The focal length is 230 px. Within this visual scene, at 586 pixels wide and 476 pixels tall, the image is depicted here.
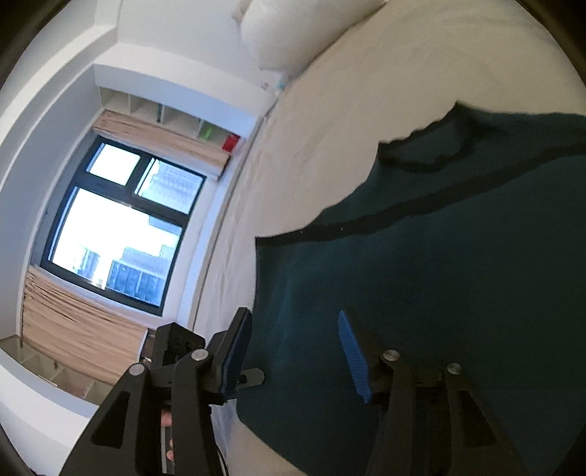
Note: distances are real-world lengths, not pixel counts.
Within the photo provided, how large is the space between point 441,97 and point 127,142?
2.47 meters

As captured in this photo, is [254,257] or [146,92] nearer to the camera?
[254,257]

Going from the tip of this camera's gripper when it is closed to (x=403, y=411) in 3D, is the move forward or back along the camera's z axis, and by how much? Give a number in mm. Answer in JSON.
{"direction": "back", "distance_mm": 80}

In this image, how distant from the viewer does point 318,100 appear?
43.5 centimetres

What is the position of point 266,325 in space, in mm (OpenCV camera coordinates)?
(-30, 86, 256)

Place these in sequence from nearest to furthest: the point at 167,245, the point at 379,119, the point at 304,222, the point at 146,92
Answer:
the point at 379,119, the point at 304,222, the point at 146,92, the point at 167,245

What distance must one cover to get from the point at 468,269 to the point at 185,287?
7.064 ft

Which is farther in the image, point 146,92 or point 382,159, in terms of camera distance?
point 146,92

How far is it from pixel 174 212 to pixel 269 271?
208.2 cm

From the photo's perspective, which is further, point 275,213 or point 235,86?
point 235,86

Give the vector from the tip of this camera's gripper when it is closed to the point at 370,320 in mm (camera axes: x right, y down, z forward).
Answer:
(53, 11, 17)

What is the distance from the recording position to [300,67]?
2.370 ft

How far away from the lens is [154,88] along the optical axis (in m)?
1.23

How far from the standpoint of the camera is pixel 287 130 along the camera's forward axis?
0.54m

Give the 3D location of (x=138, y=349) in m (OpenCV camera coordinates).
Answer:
(-1.404, 0.884, 1.564)

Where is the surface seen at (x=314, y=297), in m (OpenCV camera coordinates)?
(0.020, 0.041, 0.205)

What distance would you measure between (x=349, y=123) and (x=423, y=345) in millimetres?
302

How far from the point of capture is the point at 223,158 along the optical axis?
2.03 m

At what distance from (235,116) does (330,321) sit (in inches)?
74.67

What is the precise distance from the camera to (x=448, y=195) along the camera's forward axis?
0.12 metres

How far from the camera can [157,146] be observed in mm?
1714

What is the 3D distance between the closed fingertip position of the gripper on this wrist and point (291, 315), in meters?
0.10

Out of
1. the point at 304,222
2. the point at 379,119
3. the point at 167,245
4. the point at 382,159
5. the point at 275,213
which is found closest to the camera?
the point at 382,159

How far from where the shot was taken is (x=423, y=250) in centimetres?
13.1

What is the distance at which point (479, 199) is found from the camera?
0.333ft

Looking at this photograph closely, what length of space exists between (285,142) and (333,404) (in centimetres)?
53.4

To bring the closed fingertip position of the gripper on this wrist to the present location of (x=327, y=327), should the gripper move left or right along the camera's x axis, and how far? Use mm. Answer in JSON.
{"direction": "right", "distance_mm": 28}
